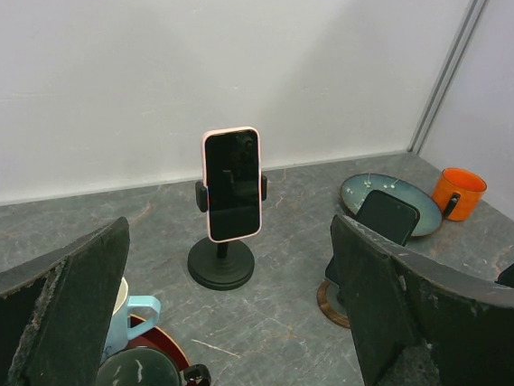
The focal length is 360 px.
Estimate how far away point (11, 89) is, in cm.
59.7
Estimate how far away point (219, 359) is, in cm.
46.5
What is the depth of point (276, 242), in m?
0.655
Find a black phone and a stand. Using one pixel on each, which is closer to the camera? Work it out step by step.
Black phone: at (231, 150), depth: about 43.9 cm
Stand: at (221, 266), depth: about 57.3 cm
Comparison: 43.9 < 57.3
Answer: black phone
